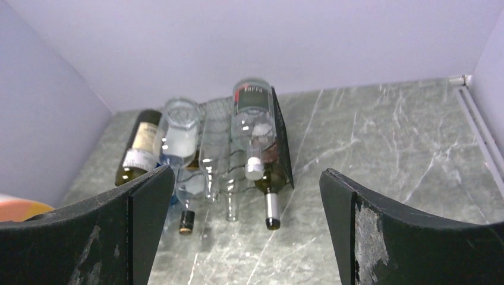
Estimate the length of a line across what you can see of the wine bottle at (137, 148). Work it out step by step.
True span ≈ 6.3 cm
Opposite edges: (126, 144), (153, 154)
Span in the image = sqrt((153 - 126)^2 + (154 - 144)^2) = 29 px
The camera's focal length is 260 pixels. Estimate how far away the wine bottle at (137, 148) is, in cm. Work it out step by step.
Distance from the camera = focal length * true span / span in the image = 260 * 6.3 / 29 = 56.5 cm
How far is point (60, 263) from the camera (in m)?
0.065
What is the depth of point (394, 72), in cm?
69.8
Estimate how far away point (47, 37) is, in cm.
77.8
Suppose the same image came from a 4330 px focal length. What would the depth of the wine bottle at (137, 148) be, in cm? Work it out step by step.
Distance from the camera = focal length * true span / span in the image = 4330 * 6.3 / 29 = 940.7 cm
